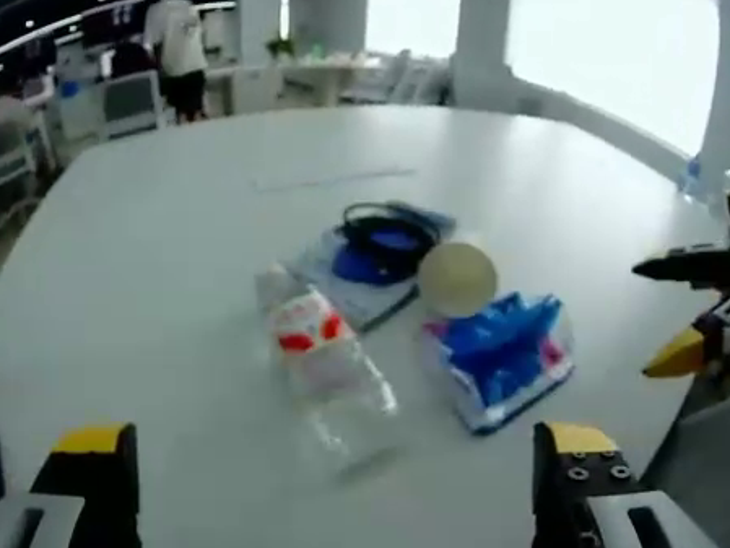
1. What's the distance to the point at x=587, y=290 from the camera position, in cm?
Roughly 38.0 centimeters
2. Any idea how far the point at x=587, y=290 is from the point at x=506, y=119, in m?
Roughly 1.216 meters
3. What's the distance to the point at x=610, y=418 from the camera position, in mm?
Roughly 232 millimeters
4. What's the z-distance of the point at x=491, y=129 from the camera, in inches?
Roughly 42.6 inches
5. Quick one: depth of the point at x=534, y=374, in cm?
Roughly 26.3 centimeters
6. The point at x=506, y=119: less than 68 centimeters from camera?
No
